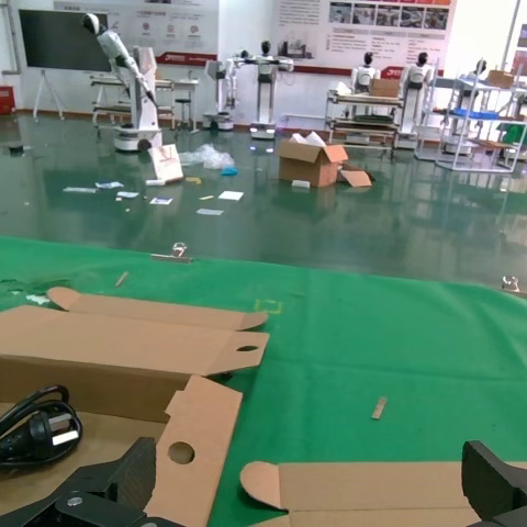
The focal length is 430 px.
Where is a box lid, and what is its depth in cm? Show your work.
Pixel: (73, 301)
Edges: (48, 297), (261, 324)
Apparent size = sqrt((261 - 48)**2 + (324 - 297)**2) = 215 px
True size ~ 29.9 cm
Depth = focal length * true size / apparent size = 430 * 29.9 / 215 = 59.8 cm
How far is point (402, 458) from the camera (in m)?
0.389
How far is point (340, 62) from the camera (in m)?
5.408
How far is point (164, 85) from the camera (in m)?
5.396
